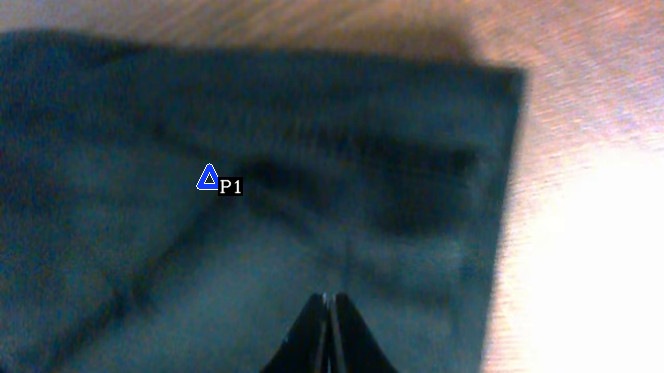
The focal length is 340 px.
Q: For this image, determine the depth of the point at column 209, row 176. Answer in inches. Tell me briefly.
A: Roughly 5.8 inches from the viewpoint.
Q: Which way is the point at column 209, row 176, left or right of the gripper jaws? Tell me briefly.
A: Left.
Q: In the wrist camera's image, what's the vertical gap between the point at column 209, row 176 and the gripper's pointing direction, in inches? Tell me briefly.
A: Should be 0.5 inches up.
